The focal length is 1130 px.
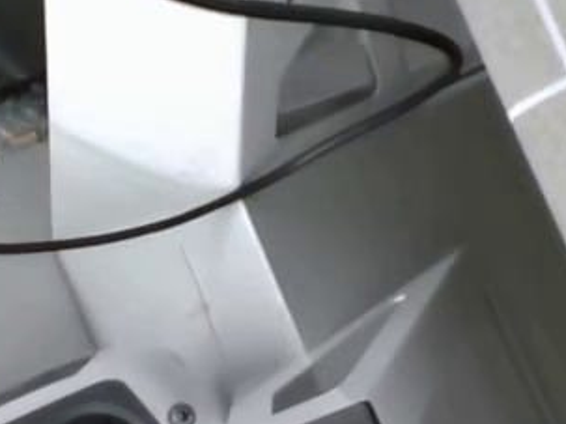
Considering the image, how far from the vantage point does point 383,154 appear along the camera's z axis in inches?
21.40

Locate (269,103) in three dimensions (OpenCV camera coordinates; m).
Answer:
(-0.005, -0.045, 0.469)

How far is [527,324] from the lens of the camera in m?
0.552

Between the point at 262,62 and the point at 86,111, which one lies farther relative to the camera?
the point at 86,111

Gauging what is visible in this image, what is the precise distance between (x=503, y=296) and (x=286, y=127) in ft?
0.448

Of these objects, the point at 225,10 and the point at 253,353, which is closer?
the point at 225,10

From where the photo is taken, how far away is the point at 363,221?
52.6 cm

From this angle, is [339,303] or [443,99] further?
[443,99]

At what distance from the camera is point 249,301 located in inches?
19.75

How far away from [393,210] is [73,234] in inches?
6.08

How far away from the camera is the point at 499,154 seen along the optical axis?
578 millimetres

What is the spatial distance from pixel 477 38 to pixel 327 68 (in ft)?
0.779

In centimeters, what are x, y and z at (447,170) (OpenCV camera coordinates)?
(8.0, -2.0, 55.9)

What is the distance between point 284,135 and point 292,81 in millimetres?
48

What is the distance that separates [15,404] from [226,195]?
4.93 inches

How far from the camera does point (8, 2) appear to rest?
1.201 metres

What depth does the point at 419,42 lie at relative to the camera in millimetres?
539

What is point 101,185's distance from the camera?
51.8cm

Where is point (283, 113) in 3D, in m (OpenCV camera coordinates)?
(0.000, -0.046, 0.525)

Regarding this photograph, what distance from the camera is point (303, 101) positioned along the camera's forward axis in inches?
21.22

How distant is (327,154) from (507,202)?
0.338 feet

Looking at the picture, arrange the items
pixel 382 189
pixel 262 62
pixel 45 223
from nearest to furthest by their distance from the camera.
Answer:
pixel 262 62 < pixel 382 189 < pixel 45 223

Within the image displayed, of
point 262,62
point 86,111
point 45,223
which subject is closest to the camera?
point 262,62
